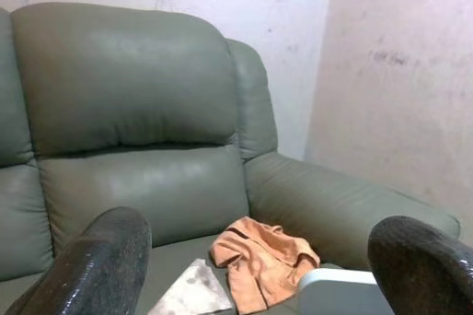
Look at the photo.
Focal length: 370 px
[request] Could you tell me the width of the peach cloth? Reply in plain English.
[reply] It measures about 199mm.
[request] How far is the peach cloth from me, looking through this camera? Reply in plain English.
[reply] It's about 852mm away.
